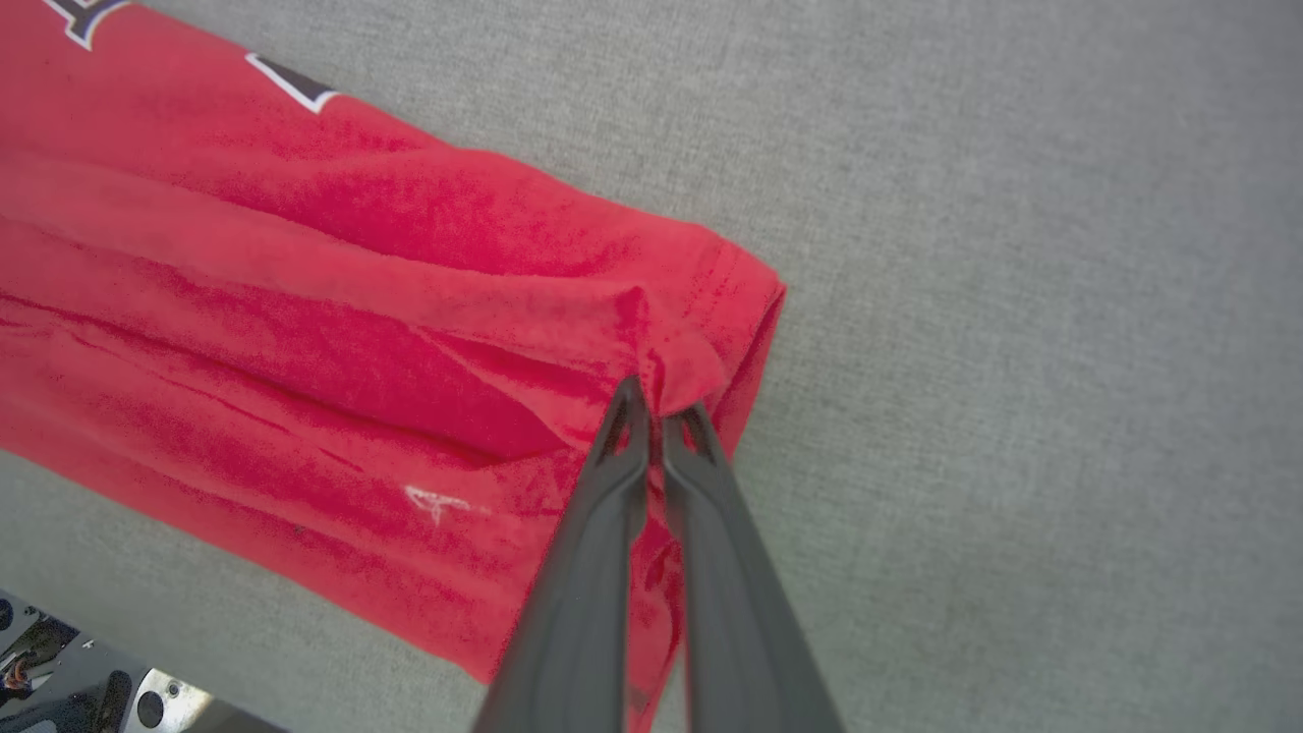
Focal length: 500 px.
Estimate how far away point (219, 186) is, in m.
0.152
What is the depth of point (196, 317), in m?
0.149
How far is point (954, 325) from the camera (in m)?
0.145
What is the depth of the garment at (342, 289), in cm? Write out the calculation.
True size ≈ 14.3 cm
Edge pixels: (239, 553), (407, 125)
Size in the image = √((407 − 239)² + (553 − 125)²) = 460 px
Depth = focal length × true size ÷ size in the image = 500 × 14.3 ÷ 460 = 15.5 cm
